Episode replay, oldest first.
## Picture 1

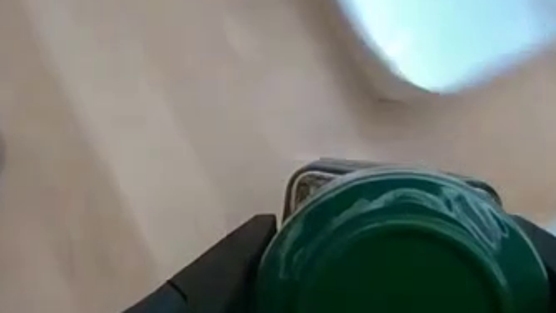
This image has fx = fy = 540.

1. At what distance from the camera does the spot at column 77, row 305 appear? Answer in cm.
about 31.2 cm
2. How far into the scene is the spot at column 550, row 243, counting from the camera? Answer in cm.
about 8.4 cm
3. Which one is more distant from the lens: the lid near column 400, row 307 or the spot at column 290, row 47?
the spot at column 290, row 47
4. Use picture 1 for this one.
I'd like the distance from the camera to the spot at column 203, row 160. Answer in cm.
about 32.0 cm
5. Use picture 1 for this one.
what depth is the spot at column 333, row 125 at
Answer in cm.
about 32.2 cm
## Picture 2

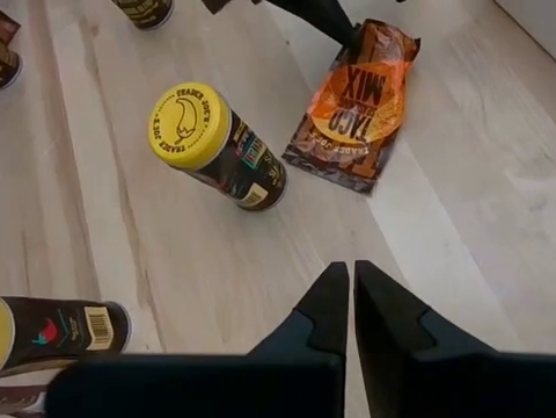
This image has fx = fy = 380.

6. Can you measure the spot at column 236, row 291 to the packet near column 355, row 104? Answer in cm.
about 17.0 cm
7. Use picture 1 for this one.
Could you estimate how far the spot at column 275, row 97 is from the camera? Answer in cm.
about 32.3 cm
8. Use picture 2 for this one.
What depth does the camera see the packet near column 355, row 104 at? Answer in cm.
about 28.7 cm
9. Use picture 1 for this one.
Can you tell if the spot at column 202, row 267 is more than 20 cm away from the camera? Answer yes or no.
no
